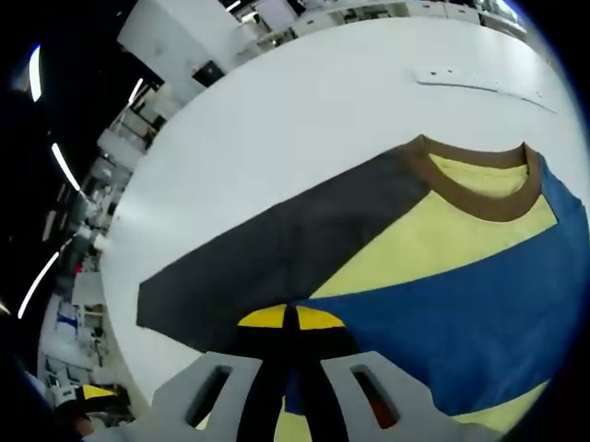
Q1. Is the distance from the camera to the spot at pixel (404, 142) greater than the distance to the spot at pixel (196, 221)? (Y/N)
A1. N

Q2. Of the two, the spot at pixel (226, 142) and the spot at pixel (251, 187), which is closest to the camera?
A2. Looks like the spot at pixel (251, 187).

Q3. Need the camera-distance difference: the spot at pixel (155, 318) minus the spot at pixel (321, 184). Use inches.
A3. 2.0 inches more distance.

Q4. What depth would a depth sensor at the camera report for the spot at pixel (319, 222) (inches)?
A4. Around 5.9 inches.

